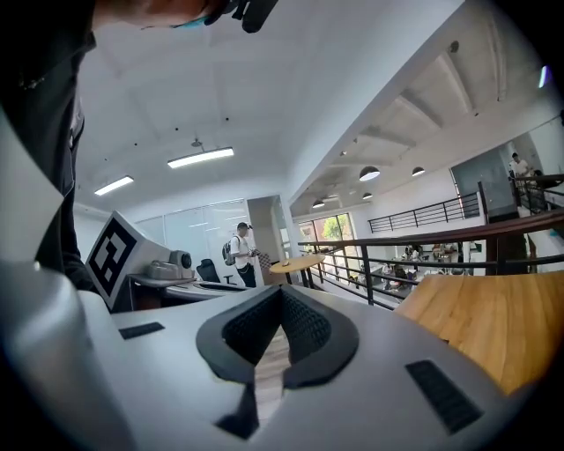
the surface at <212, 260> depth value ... 280 centimeters
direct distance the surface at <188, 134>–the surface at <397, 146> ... 658 centimeters
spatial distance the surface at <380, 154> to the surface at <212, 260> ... 664 centimeters
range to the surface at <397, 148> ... 383 centimeters
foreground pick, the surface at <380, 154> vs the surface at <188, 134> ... The surface at <188, 134>
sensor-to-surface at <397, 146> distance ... 370 centimeters
